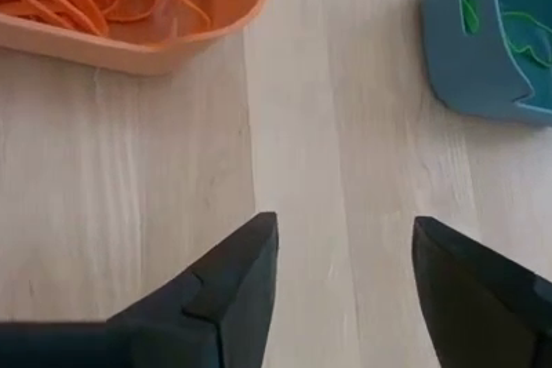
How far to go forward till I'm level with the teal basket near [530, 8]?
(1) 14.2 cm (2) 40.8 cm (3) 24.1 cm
3
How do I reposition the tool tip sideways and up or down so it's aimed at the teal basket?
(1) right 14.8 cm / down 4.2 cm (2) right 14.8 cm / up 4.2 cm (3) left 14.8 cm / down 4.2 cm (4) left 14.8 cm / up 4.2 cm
2
